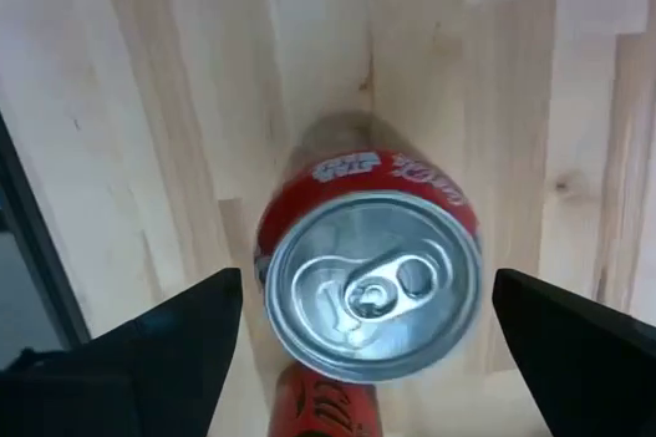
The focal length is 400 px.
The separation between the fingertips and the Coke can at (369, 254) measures 0.017 metres.
